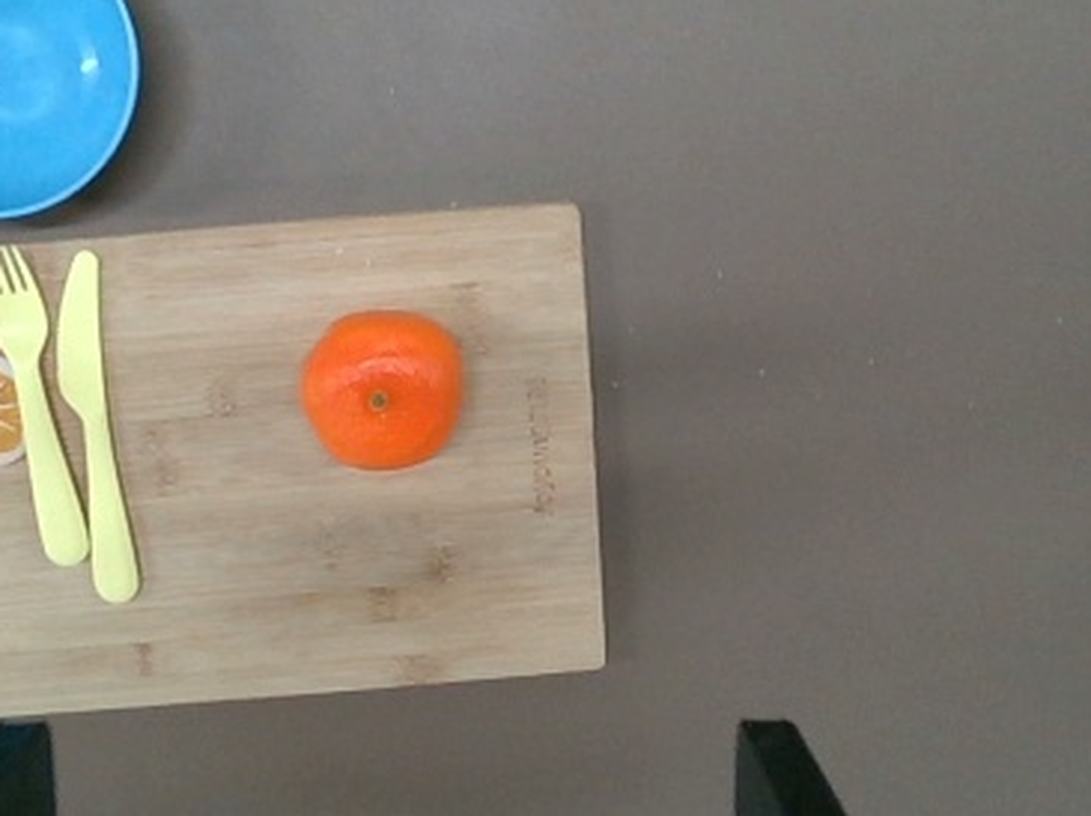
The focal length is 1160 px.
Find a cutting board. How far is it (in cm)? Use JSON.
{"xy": [305, 573], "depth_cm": 57.5}
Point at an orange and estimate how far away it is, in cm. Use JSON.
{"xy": [386, 370], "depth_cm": 50.0}
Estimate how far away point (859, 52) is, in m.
0.559
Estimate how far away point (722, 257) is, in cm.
57.1
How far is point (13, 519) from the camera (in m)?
0.564
